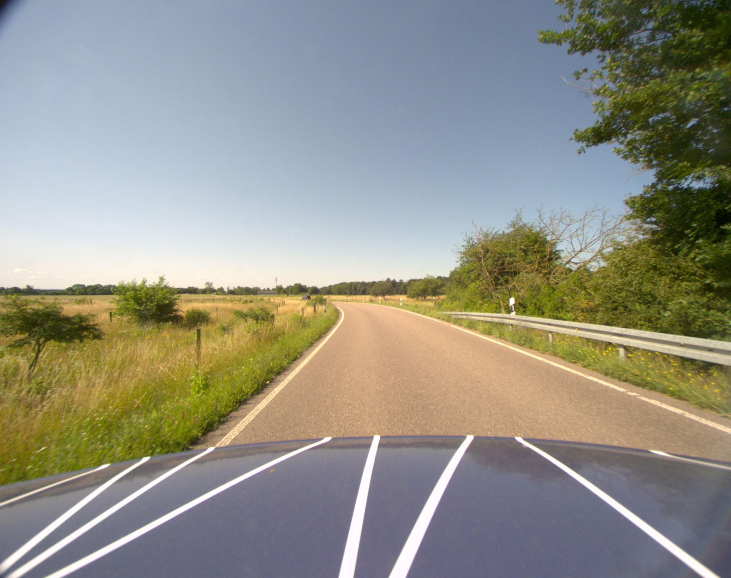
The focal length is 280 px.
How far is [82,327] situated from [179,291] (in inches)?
548

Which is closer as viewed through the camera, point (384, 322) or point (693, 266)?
point (693, 266)

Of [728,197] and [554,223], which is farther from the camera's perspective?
[554,223]

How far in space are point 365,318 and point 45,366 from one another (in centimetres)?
1414

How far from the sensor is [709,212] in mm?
5170

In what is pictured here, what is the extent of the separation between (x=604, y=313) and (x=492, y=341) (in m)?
3.14

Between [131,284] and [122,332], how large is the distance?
193 inches

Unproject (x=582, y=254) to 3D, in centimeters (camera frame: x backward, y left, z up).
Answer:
(-1133, -924, 144)

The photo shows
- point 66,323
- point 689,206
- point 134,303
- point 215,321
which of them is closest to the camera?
point 689,206

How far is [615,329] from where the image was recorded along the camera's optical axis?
23.5 ft

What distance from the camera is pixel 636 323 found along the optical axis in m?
6.70

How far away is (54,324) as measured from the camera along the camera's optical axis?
7.70m

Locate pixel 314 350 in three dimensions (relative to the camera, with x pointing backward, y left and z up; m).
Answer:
(-8.75, 1.57, -1.95)

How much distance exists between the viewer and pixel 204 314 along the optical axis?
21.3 m

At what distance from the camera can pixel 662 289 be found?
6181mm

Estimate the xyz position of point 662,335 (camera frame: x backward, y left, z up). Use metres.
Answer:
(-5.95, -6.78, -1.06)

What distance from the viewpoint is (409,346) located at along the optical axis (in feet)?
28.1

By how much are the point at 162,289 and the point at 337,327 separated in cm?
1353

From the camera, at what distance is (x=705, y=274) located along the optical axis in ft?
19.7

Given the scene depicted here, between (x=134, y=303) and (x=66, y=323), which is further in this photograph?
(x=134, y=303)

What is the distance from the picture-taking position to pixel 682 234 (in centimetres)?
561

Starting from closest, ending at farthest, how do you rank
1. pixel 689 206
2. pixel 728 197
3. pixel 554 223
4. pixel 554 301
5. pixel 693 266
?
pixel 728 197, pixel 689 206, pixel 693 266, pixel 554 301, pixel 554 223

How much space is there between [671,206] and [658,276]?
175cm
